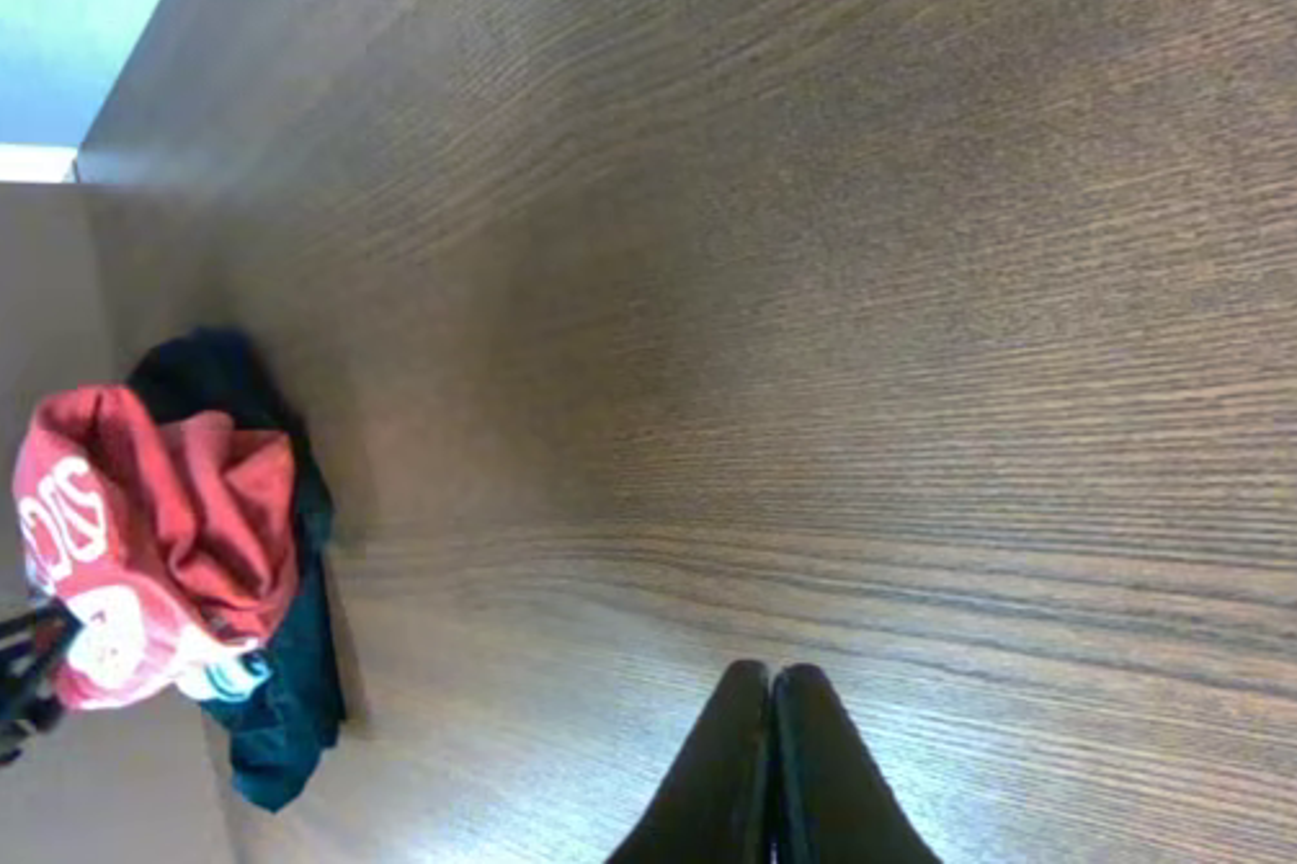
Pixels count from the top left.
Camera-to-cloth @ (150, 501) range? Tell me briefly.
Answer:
Estimated at 0.461 metres.
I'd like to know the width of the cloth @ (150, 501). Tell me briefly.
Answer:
Probably around 0.160 metres.
